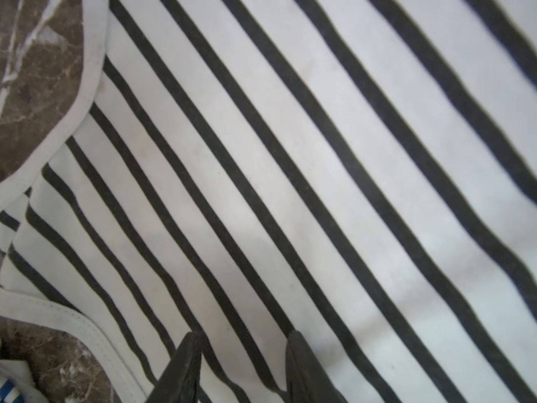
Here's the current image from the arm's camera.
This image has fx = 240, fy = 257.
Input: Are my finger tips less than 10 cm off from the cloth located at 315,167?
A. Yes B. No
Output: A
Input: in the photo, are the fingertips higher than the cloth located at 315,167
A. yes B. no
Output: B
